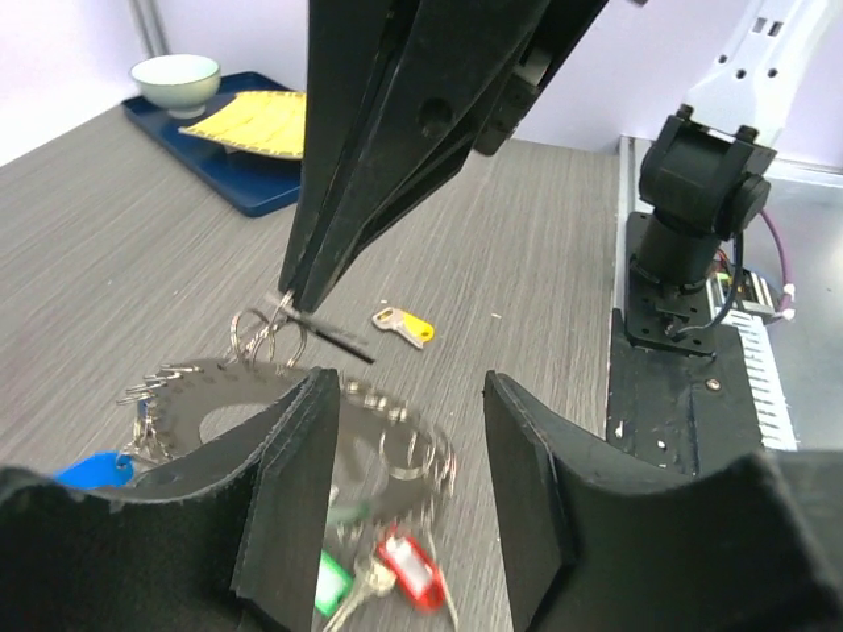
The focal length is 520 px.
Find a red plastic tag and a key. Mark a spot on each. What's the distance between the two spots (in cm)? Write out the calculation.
Red plastic tag: at (402, 553), depth ≈ 29.0 cm
Key: at (373, 578), depth ≈ 28.3 cm
Offset across the image ≈ 1.9 cm
Depth offset = 29.0 - 28.3 = 0.7 cm
Total distance = √(offset across the image² + depth offset²) = √(1.9² + 0.7²) = 2.0 cm
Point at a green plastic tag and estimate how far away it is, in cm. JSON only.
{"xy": [335, 582], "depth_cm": 27.7}
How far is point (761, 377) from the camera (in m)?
0.399
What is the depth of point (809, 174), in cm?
63.1
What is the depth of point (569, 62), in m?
0.647
